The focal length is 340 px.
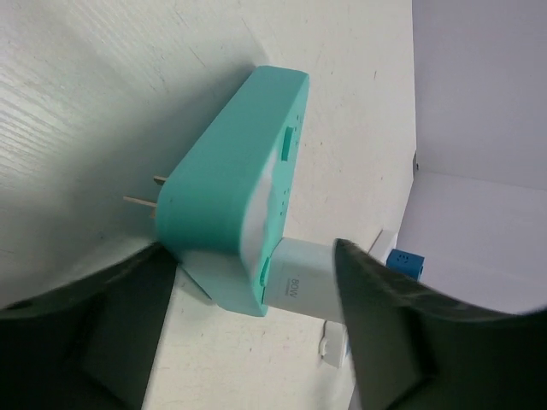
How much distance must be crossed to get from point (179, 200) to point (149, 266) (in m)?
0.03

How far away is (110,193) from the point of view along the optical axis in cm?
13.8

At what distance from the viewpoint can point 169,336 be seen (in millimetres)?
189

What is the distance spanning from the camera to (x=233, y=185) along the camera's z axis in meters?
0.11

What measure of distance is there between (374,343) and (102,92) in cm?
12.7

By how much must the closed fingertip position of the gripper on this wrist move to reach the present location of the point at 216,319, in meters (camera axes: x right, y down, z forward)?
(-0.029, 0.058, 0.076)

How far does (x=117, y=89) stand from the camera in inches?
5.11

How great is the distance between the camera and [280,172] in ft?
0.51

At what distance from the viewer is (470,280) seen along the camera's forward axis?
0.85 m

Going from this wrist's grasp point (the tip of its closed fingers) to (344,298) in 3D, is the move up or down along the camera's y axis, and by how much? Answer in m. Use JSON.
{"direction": "down", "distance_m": 0.018}

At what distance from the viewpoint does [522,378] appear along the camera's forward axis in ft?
0.14

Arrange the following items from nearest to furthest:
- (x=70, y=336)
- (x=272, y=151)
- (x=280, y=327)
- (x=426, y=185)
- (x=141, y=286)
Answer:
1. (x=70, y=336)
2. (x=141, y=286)
3. (x=272, y=151)
4. (x=280, y=327)
5. (x=426, y=185)

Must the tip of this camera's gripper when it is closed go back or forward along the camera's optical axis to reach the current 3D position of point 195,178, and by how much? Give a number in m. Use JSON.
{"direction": "back", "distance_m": 0.035}

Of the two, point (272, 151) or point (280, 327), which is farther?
point (280, 327)

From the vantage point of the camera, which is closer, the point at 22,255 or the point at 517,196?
the point at 22,255

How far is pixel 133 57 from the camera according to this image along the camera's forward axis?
13.3 centimetres

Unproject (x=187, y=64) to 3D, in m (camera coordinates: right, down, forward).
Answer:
(-0.037, -0.068, 0.157)

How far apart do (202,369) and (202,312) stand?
4.5cm

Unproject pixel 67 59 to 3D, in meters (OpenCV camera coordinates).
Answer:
(-0.068, -0.050, 0.112)

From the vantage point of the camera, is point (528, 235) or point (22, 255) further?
point (528, 235)

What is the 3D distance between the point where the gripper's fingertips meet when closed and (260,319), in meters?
0.15

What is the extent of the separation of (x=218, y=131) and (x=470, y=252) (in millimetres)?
928

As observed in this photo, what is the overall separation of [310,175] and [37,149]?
231 millimetres

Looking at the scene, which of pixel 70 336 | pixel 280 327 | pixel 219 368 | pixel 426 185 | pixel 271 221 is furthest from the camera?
pixel 426 185

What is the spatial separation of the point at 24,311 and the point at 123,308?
0.098 feet

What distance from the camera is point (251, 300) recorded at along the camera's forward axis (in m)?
0.17

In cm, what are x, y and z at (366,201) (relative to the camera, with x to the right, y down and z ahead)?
(15.1, -1.1, 51.2)
